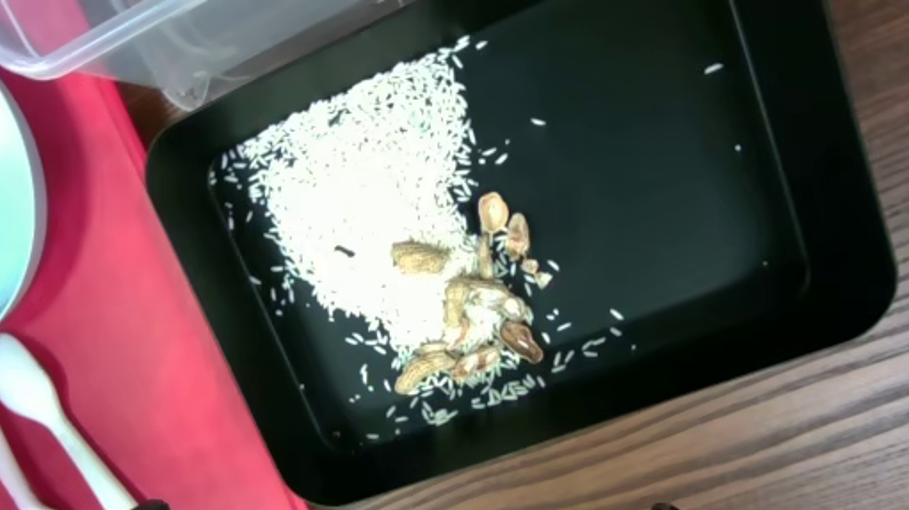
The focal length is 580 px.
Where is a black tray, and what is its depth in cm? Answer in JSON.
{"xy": [715, 237], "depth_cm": 25.9}
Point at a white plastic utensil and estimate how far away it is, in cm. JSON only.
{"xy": [18, 379], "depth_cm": 31.0}
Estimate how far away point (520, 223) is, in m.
0.264
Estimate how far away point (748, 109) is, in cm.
24.6
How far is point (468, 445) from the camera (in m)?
0.275
